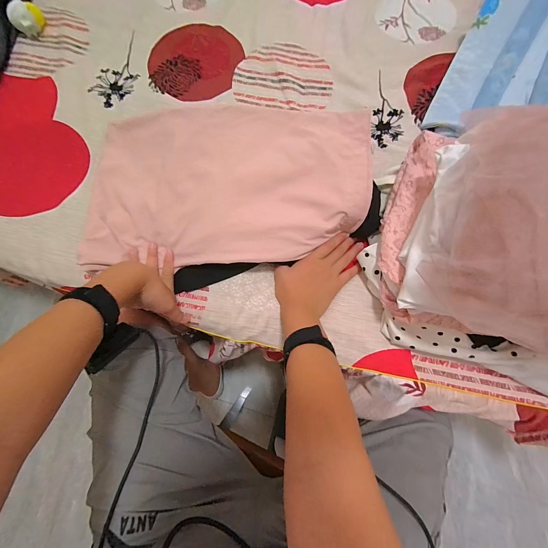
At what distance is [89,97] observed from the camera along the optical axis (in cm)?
58.4

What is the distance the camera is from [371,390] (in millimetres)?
506

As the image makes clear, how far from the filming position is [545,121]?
28.7 cm

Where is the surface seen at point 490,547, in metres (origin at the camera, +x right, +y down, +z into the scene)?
(0.613, 0.775, 0.769)

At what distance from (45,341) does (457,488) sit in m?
1.11

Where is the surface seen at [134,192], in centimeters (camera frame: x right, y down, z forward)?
(-25.0, -14.6, 48.6)

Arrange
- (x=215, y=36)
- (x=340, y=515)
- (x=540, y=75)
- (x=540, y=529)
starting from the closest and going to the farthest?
(x=340, y=515) < (x=540, y=75) < (x=215, y=36) < (x=540, y=529)

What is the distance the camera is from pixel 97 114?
57.3 centimetres

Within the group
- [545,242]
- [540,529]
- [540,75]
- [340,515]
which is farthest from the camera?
[540,529]

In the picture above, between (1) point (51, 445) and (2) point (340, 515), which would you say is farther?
(1) point (51, 445)

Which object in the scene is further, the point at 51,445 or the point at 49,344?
the point at 51,445

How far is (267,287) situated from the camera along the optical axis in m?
0.48

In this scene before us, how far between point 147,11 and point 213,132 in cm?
48.9

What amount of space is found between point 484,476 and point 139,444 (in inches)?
39.61

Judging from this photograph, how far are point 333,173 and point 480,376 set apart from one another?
0.40 metres

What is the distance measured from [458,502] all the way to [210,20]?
1476 mm

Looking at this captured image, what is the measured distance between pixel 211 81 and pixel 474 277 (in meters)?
0.65

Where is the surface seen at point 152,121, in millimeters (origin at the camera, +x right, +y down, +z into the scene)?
(-219, -273, 487)

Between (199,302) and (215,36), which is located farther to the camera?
(215,36)

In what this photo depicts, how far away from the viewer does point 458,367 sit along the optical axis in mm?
437

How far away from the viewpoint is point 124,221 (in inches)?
19.11

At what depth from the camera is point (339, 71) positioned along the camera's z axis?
1.971 feet

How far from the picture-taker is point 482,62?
508mm
